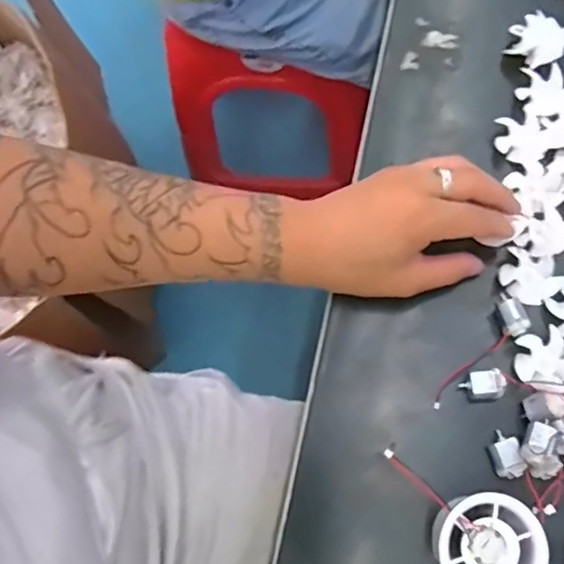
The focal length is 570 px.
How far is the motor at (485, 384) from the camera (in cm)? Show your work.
Endpoints: (459, 388), (507, 382)
Actual size ≈ 3.1 cm
Apparent size = √((507 − 459)² + (388 − 382)²) = 48 px
Distance = focal length × actual size ÷ apparent size = 570 × 3.1 ÷ 48 = 36.8 cm
